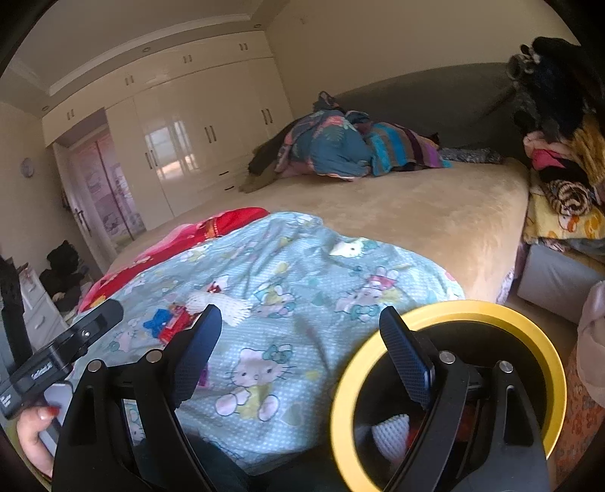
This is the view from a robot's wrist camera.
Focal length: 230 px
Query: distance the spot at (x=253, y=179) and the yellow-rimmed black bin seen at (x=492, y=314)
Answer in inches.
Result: 67.0 in
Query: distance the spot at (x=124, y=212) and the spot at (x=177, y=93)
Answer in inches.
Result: 77.1 in
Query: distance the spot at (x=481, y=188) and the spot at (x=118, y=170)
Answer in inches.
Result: 158.3 in
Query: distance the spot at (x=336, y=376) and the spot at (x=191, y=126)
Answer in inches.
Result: 118.3 in
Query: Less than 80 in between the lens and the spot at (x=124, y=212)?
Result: no
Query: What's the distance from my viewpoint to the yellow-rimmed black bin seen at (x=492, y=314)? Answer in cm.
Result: 21.0 cm
